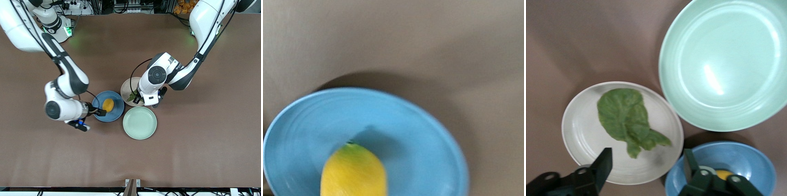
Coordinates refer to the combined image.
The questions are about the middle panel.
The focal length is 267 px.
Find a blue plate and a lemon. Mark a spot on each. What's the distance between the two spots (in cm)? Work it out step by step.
Blue plate: at (416, 150), depth ≈ 25.8 cm
Lemon: at (352, 188), depth ≈ 23.4 cm
Gap across the image ≈ 6.7 cm
Depth gap = 25.8 − 23.4 = 2.4 cm
Distance = √(gap across the image² + depth gap²) = √(6.7² + 2.4²) = 7.1 cm
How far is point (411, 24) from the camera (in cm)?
21.7
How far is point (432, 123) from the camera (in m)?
0.243
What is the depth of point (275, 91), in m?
0.272
